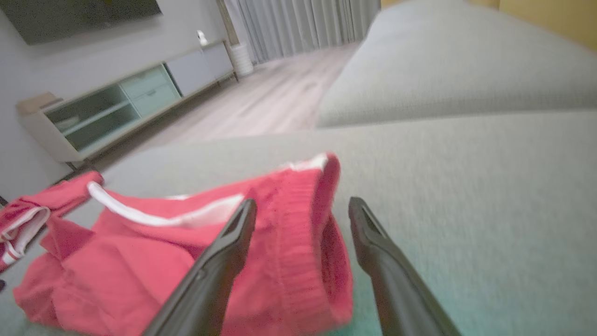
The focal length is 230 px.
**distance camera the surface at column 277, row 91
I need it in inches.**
~81 in.

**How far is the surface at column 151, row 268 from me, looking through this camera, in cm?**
~16 cm.

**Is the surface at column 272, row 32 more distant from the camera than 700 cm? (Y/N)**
N.

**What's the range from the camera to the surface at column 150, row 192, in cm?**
~31 cm.

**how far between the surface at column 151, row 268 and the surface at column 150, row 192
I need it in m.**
~0.19 m.

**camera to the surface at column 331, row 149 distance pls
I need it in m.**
~0.28 m.

